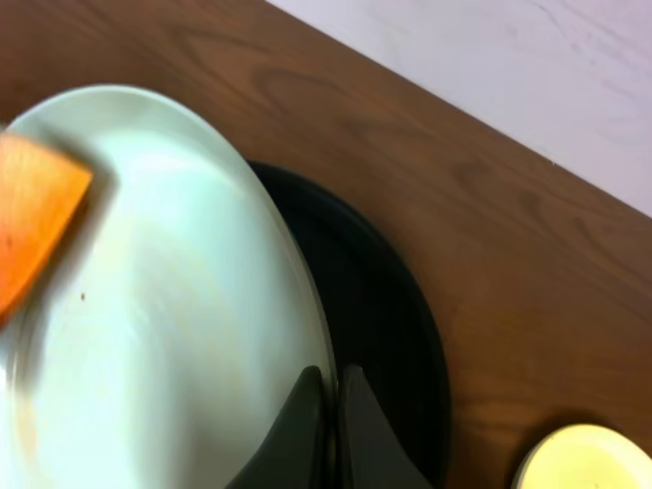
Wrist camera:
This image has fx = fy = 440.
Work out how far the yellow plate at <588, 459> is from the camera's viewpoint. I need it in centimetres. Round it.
39

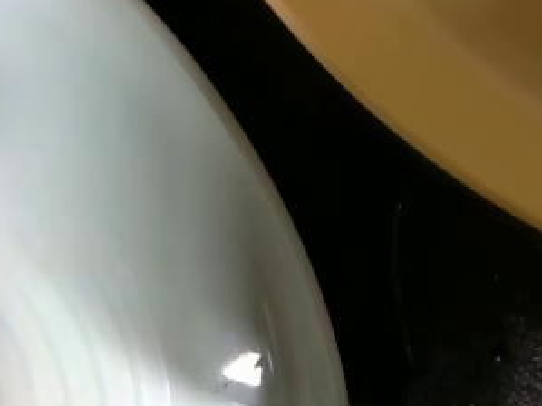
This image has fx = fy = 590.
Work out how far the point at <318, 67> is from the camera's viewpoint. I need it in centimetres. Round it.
9

